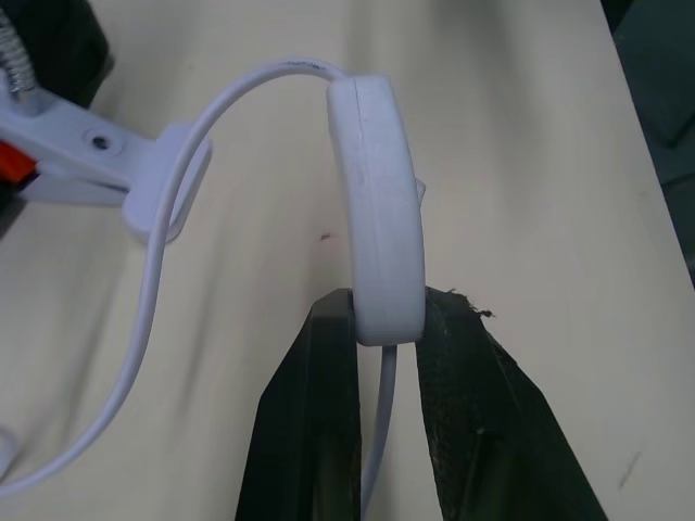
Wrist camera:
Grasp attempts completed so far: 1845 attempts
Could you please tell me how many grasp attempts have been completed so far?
So far, 1845 grasp attempts have been completed.
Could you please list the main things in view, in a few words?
Gripper jaws, white cord, white cord-mounted piece, white clip, pale surface
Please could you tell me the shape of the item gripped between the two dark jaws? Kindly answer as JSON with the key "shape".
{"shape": "elongated with rounded ends"}
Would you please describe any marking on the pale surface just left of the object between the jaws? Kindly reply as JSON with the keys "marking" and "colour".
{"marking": "small spot", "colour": "reddish-brown"}
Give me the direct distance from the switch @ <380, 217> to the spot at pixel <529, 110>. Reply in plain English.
About 20.4 centimeters apart.
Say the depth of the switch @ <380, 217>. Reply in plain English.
I'd say 8.1 centimeters.
